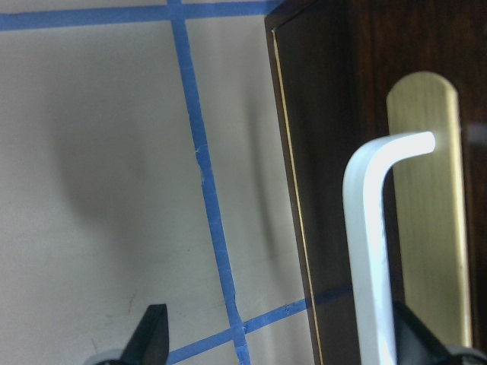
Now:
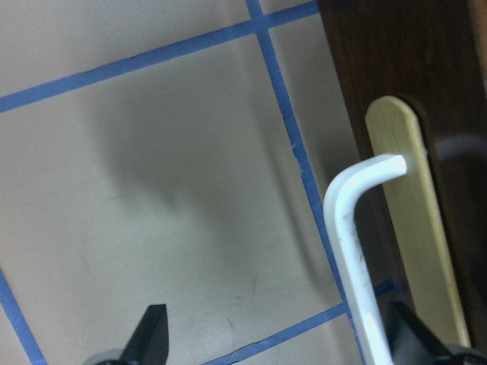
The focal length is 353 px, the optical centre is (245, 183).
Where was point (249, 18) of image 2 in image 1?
[166, 3]
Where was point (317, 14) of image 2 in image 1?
[241, 16]
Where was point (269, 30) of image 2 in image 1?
[186, 21]
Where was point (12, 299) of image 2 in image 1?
out of view
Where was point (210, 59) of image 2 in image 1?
[113, 37]
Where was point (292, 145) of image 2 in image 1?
[196, 150]
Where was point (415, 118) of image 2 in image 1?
moved
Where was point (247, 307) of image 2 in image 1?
[119, 328]
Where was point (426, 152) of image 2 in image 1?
moved
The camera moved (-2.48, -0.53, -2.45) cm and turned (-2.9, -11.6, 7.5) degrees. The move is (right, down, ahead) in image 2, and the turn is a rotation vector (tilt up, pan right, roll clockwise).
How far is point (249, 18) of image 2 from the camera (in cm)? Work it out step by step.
Same point in image 1: (166, 3)
Lens distortion: small
Corrected for the turn = (166, 3) rotated by (2.9, 11.6, -7.5) degrees = (214, -7)
Shift in x = 214 - 249 = -35 px
Pixels from centre = 214 - 245 = -31 px
Depth = (focal length * move right - pixels from centre * move ahead) / shift = (353 * (-2.48) - (-31) * (-2.45)) / (-35) = (-875.44 - 75.95) / (-35) = -951.39 / (-35) = 27.2 cm
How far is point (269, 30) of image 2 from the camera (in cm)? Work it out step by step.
Same point in image 1: (186, 21)
Lens distortion: small
Corrected for the turn = (186, 21) rotated by (2.9, 11.6, -7.5) degrees = (235, 7)
Shift in x = 235 - 269 = -34 px
Pixels from centre = 235 - 245 = -10 px
Depth = (focal length * move right - pixels from centre * move ahead) / shift = (353 * (-2.48) - (-10) * (-2.45)) / (-34) = (-875.44 - 24.5) / (-34) = -899.94 / (-34) = 26.5 cm
